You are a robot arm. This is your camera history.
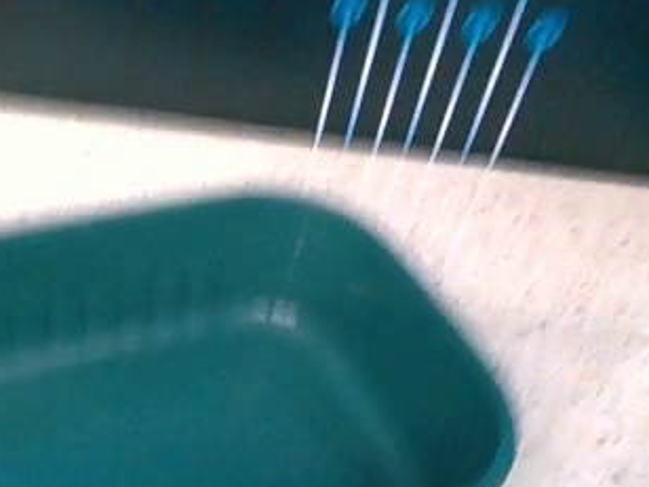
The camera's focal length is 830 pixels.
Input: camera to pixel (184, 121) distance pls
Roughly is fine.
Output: approximately 51 cm
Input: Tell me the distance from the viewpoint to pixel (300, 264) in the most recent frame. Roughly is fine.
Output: approximately 37 cm
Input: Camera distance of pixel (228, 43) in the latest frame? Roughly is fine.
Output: approximately 48 cm
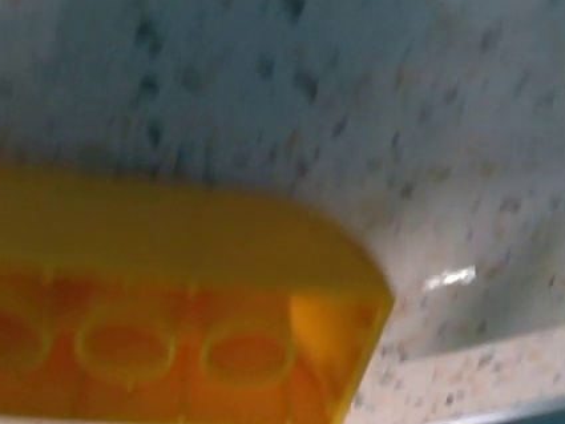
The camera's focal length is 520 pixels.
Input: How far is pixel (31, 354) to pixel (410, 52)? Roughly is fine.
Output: approximately 6 cm
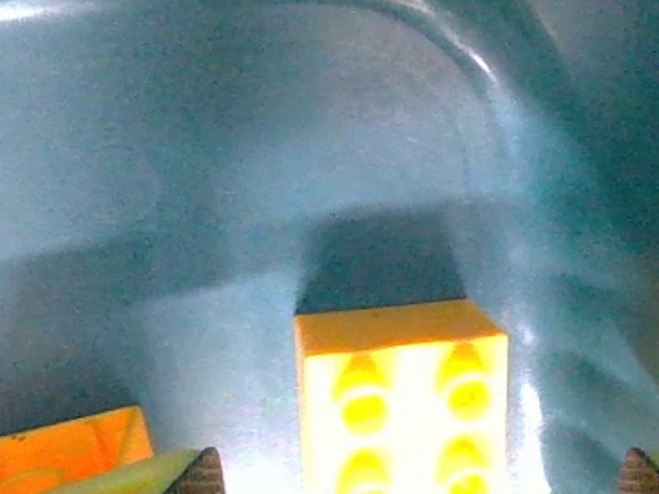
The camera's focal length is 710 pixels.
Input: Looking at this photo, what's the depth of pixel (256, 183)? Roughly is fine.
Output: approximately 12 cm
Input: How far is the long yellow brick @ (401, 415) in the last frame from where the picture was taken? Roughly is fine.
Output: approximately 11 cm
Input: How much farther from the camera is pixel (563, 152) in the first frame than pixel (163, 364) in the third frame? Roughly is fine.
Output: 42 cm
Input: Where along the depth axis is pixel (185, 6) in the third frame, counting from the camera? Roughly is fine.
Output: approximately 11 cm
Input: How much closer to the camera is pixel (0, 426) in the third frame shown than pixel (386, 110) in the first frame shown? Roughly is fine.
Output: 39 cm
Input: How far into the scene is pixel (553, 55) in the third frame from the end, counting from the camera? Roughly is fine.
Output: approximately 50 cm
